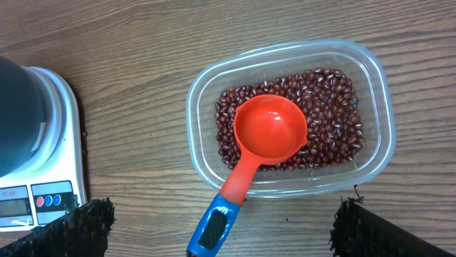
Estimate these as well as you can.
the bowl located at <276, 61> vertical alignment error from the tool axis, hand camera: 4.1cm up
the bowl located at <276, 61> distance along gripper axis: 12.8cm
jaw tips to the scoop located at <269, 118> forward along the approach axis: 13.0cm
